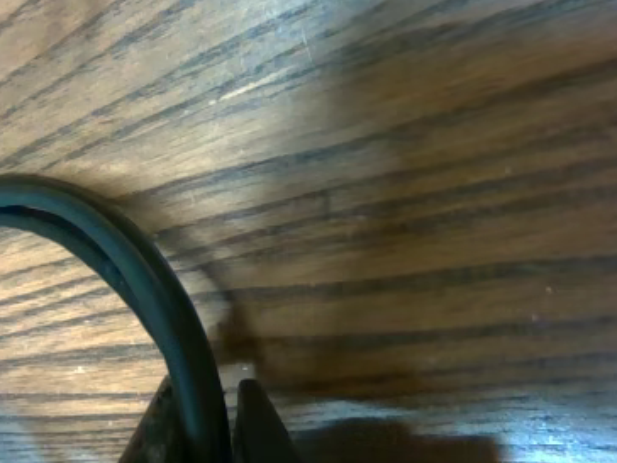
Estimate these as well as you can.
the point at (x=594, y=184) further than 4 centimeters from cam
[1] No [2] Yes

[2]

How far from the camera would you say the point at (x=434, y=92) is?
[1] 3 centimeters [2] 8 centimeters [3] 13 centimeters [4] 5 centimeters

[2]

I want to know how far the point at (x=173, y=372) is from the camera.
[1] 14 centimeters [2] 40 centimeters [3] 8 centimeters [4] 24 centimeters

[3]

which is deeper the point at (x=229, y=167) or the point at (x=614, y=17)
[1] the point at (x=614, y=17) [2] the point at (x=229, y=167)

[2]

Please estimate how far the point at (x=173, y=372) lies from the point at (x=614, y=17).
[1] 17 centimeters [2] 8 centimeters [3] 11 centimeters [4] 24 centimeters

[2]

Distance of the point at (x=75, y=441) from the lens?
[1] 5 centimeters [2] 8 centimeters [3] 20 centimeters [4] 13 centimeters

[4]

